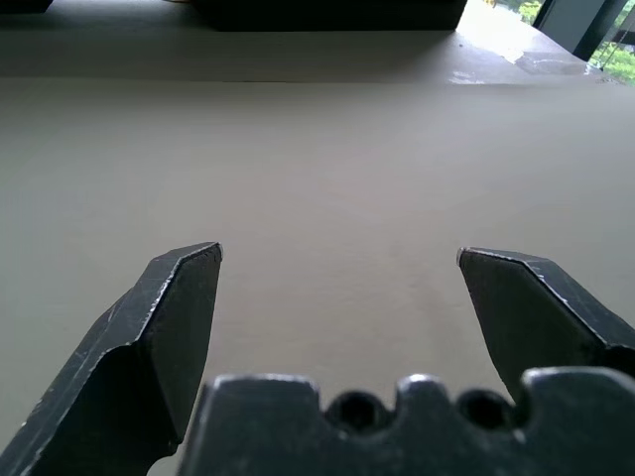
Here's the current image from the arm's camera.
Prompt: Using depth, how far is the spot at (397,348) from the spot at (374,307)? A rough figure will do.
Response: 0.02m

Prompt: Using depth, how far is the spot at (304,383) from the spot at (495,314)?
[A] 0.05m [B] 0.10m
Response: A

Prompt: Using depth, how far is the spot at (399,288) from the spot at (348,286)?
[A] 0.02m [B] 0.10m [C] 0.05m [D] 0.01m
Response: A

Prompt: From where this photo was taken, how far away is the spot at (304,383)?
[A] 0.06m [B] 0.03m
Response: A

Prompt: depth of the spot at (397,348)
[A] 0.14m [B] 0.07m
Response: A

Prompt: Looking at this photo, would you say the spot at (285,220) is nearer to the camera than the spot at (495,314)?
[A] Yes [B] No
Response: B

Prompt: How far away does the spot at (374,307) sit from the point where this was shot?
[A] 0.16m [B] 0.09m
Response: A

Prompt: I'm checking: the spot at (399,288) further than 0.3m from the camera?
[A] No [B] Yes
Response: A

